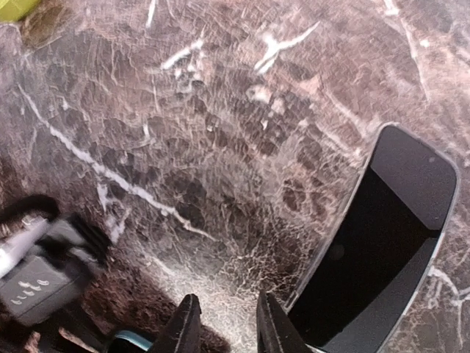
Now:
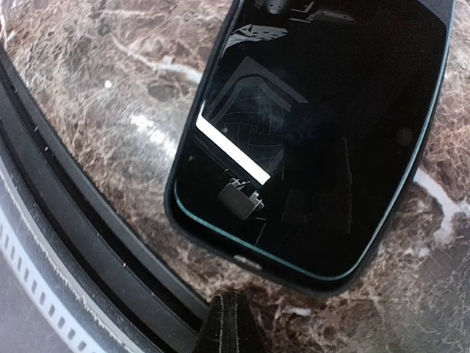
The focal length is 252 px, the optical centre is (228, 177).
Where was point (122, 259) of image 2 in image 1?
out of view
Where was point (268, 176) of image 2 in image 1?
out of view
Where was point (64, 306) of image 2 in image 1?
out of view
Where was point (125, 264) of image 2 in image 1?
out of view
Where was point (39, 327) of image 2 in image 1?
out of view
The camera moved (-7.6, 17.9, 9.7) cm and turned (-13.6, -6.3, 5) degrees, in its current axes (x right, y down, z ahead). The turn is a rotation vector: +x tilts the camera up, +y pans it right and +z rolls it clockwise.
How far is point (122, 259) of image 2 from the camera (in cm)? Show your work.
In image 1: out of view, so can't triangulate
Estimated depth ≈ 11.0 cm
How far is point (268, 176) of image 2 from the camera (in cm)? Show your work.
In image 1: out of view, so can't triangulate
Estimated depth ≈ 7.8 cm
